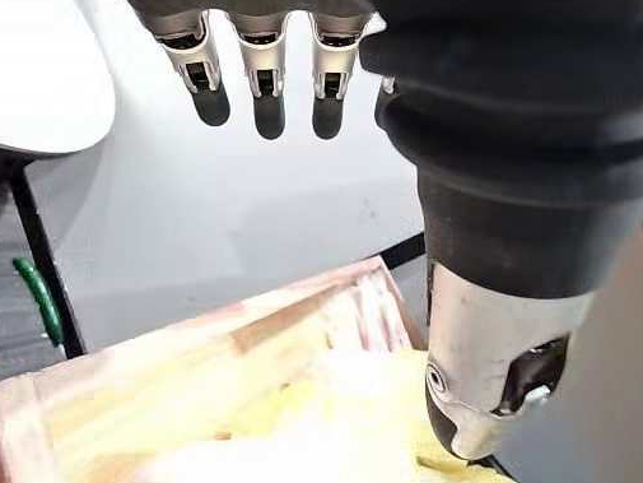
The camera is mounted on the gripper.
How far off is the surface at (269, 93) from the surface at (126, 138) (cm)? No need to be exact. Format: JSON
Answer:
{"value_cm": 84}
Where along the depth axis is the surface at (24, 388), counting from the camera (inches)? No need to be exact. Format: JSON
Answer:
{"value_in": 6}
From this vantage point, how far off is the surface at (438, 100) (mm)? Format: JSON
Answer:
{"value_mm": 65}
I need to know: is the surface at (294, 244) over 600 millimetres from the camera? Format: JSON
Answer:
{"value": true}
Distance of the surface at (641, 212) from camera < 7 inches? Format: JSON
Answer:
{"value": true}
